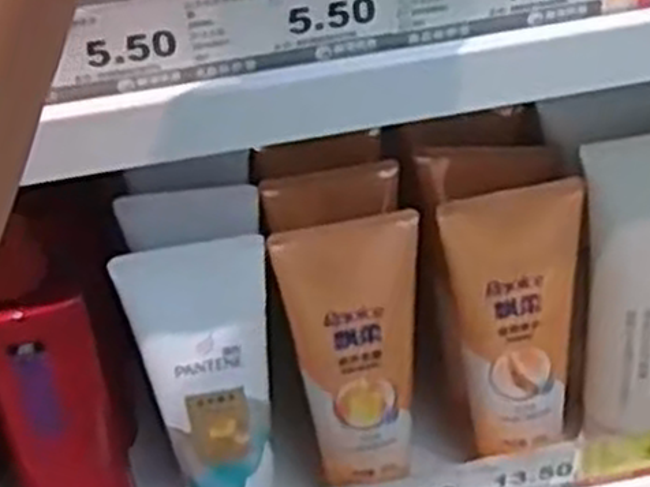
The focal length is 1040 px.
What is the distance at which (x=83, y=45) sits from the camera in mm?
409

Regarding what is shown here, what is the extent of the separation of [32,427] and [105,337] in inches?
2.34

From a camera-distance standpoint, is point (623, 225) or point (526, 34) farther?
point (623, 225)

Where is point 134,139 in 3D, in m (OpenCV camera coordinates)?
(-0.077, -0.042, 0.414)

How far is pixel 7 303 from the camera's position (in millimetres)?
498

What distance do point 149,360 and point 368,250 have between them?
127 mm

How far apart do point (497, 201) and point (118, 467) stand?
9.95 inches

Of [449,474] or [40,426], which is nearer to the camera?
[40,426]

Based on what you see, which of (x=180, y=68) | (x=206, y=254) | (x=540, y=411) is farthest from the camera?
(x=540, y=411)

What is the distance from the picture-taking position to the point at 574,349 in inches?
23.59

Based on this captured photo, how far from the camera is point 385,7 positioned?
420 mm

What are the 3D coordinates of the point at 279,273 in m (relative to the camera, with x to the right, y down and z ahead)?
(-0.023, 0.015, 0.523)

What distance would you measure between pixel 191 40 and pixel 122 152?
0.175ft

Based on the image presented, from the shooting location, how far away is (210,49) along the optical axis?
1.372 feet

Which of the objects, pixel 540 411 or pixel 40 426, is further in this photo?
pixel 540 411

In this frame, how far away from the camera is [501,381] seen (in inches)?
22.56

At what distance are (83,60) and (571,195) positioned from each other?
25.8cm

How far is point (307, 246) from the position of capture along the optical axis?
20.45 inches

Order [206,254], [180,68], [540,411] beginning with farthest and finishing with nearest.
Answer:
[540,411] > [206,254] > [180,68]

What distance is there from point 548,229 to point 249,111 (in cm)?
19.0

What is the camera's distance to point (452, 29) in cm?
42.8

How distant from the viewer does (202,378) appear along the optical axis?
544 millimetres

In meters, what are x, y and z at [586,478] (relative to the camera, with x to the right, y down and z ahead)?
(0.151, 0.135, 0.616)
